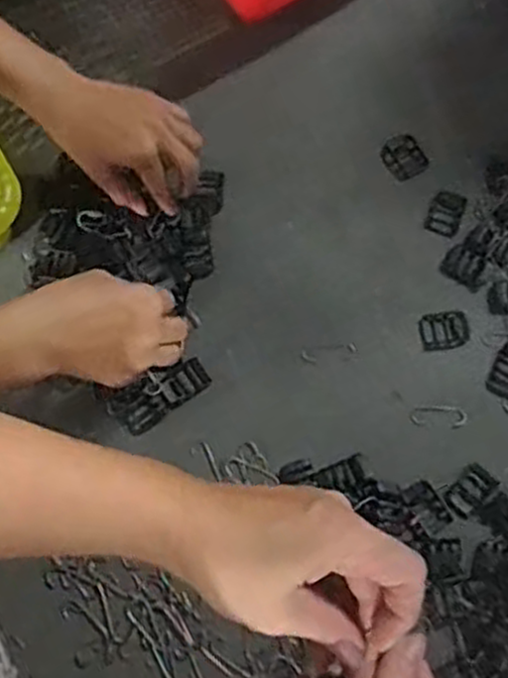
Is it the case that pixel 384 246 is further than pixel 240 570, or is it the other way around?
pixel 384 246

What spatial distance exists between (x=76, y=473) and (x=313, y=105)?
447 mm

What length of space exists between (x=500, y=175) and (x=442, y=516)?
29.2cm

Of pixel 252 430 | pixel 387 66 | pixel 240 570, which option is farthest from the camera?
pixel 387 66

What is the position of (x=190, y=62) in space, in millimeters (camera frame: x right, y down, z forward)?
(-59, -255, 703)

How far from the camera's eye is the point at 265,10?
69.0cm

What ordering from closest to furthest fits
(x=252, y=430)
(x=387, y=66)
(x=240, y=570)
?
(x=240, y=570)
(x=252, y=430)
(x=387, y=66)

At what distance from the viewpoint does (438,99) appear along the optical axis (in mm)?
685

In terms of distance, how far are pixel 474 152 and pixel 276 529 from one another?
44.0cm

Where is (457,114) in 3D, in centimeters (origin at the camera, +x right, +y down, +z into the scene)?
(18.2, -20.1, 68.1)

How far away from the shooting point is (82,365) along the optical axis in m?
0.50

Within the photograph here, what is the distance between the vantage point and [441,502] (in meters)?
0.60

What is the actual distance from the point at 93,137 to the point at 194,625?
14.36 inches

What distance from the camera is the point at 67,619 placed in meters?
0.58

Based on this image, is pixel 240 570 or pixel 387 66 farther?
pixel 387 66

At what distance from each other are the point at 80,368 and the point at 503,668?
0.36 meters

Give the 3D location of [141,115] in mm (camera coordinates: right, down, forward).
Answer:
(-86, -171, 585)

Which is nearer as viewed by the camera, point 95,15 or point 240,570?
point 240,570

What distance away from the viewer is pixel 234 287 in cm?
64.7

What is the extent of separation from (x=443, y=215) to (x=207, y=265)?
20.5 cm

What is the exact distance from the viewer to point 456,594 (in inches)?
22.99

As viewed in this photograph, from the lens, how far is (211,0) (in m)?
0.69

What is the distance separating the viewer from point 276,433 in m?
0.61
